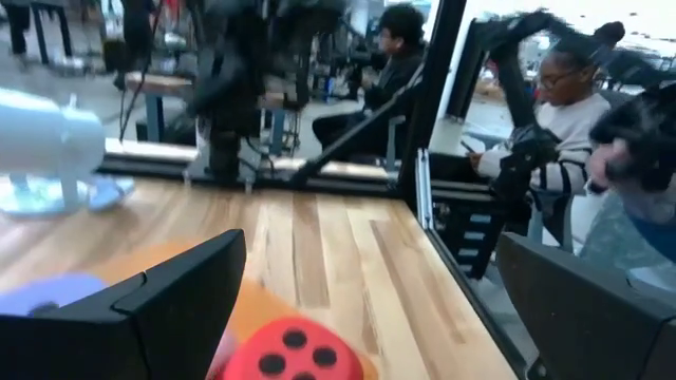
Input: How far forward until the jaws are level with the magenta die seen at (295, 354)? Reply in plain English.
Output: The approach-axis offset between the TCP and the magenta die seen at (295, 354) is 10.4 centimeters.
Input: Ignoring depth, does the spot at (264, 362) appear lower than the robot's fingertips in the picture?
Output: Yes.
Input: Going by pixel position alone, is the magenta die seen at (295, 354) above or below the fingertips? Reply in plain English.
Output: In the frame, the magenta die seen at (295, 354) is below the fingertips.
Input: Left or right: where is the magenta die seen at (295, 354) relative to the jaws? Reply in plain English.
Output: With the gripper as reference, the magenta die seen at (295, 354) sits to the left.
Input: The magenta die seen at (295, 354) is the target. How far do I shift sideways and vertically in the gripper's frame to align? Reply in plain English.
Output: The sideways and vertical offset from the gripper's axis to the magenta die seen at (295, 354) is 4.5 centimeters left and 14.8 centimeters down.
